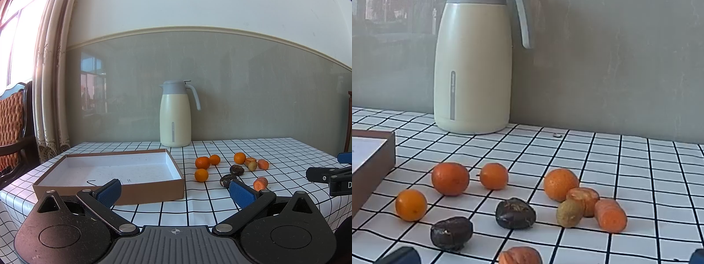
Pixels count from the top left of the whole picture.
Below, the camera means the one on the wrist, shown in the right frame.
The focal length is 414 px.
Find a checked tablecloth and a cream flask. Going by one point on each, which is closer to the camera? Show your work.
Checked tablecloth: pixel (677, 197), depth ≈ 50.0 cm
Cream flask: pixel (472, 60), depth ≈ 64.3 cm
Comparison: 50.0 < 64.3
Closer: checked tablecloth
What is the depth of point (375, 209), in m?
0.408
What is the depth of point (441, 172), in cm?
44.6
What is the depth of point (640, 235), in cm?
40.5
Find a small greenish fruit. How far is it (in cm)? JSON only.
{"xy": [567, 212], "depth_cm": 40.6}
